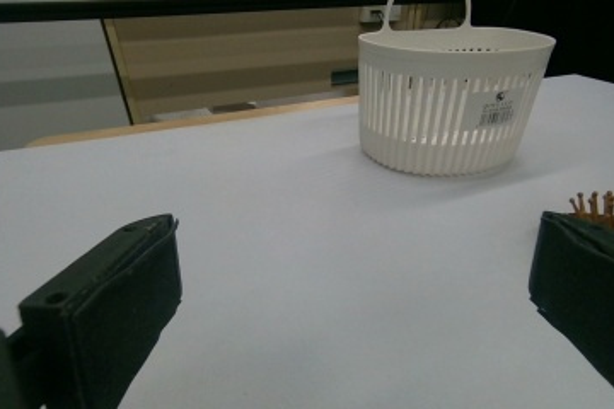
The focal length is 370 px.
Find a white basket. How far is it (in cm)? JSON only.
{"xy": [452, 103], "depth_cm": 27.4}
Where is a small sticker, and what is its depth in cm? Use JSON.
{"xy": [497, 111], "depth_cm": 28.4}
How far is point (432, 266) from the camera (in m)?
0.22
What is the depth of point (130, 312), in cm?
6.9
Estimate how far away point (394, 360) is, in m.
0.17
